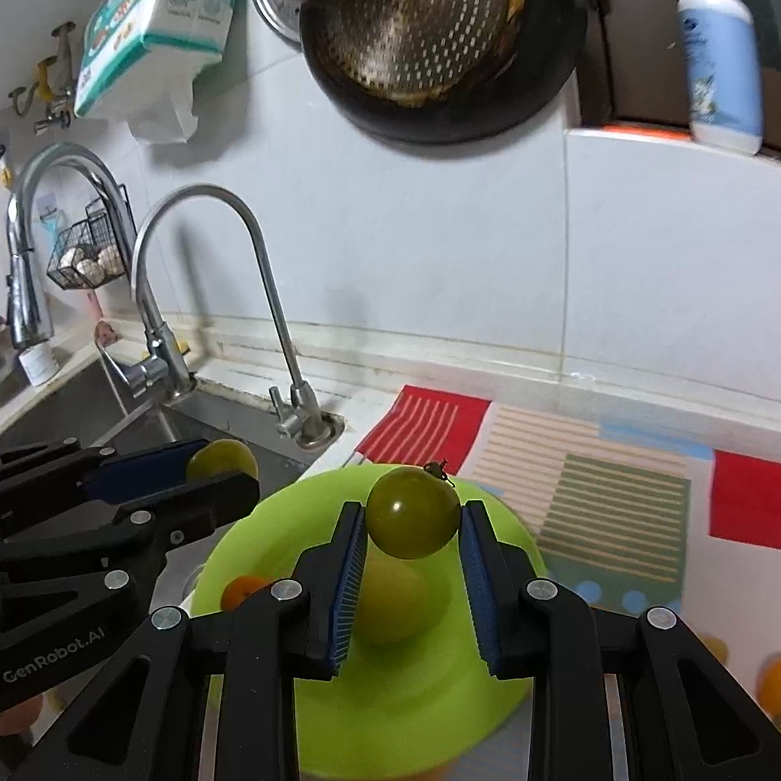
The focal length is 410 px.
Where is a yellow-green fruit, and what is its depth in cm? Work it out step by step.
Location: (411, 507)
Opposite edges: (369, 494), (453, 535)
Size in the image = √((453 - 369)² + (535 - 494)²) = 93 px
Actual size ≈ 2.7 cm
Depth = focal length · actual size / size in the image = 410 · 2.7 / 93 = 11.9 cm
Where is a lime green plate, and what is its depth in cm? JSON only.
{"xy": [404, 707], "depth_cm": 16.7}
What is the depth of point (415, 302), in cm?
37.4
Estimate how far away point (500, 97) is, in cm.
20.9
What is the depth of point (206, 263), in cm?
49.1
